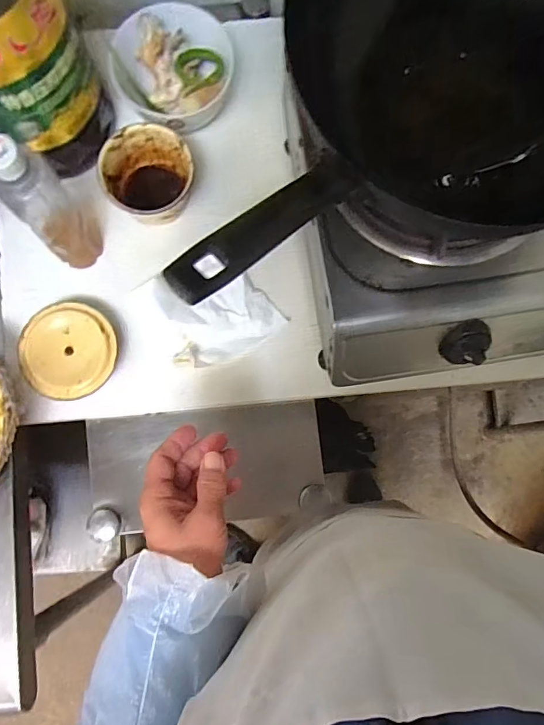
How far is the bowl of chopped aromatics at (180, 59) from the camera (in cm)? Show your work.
Opposite edges: (181, 3), (181, 132)
Actual size ≈ 15.2 cm
Apparent size = 132 - 3 = 129 px
Focal length ≈ 460 px
Distance = focal length × actual size / apparent size = 460 × 15.2 / 129 = 54.2 cm
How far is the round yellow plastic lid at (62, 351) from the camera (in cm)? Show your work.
Opposite edges: (17, 349), (119, 349)
Actual size ≈ 11.9 cm
Apparent size = 119 - 17 = 102 px
Distance = focal length × actual size / apparent size = 460 × 11.9 / 102 = 53.7 cm
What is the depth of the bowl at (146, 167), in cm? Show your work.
Opposite edges: (146, 123), (146, 222)
Actual size ≈ 11.9 cm
Apparent size = 222 - 123 = 99 px
Distance = focal length × actual size / apparent size = 460 × 11.9 / 99 = 55.3 cm
